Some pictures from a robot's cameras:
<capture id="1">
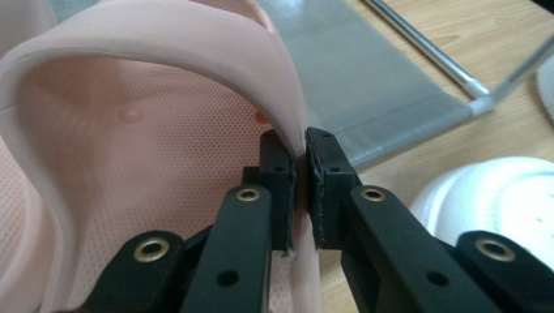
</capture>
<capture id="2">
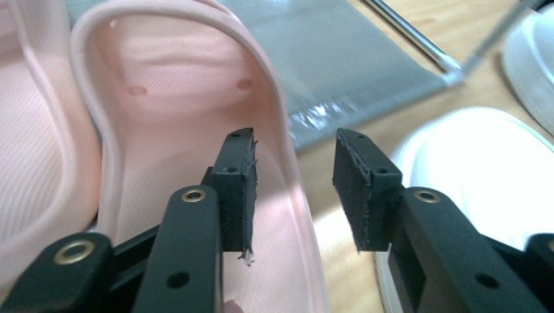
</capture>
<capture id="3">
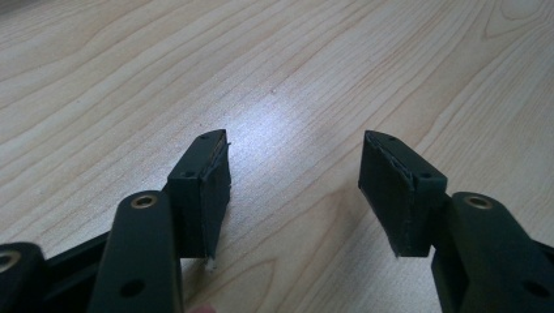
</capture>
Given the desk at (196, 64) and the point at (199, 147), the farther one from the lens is the desk at (196, 64).
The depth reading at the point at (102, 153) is 11cm.
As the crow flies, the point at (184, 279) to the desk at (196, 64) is 9cm.
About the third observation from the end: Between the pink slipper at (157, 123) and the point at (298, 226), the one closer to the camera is the point at (298, 226).
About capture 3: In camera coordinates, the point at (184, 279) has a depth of 10cm.
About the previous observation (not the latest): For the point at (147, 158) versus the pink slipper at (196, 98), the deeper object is the pink slipper at (196, 98).
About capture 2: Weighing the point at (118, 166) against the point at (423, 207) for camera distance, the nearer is the point at (423, 207).
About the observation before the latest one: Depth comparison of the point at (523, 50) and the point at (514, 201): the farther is the point at (523, 50).
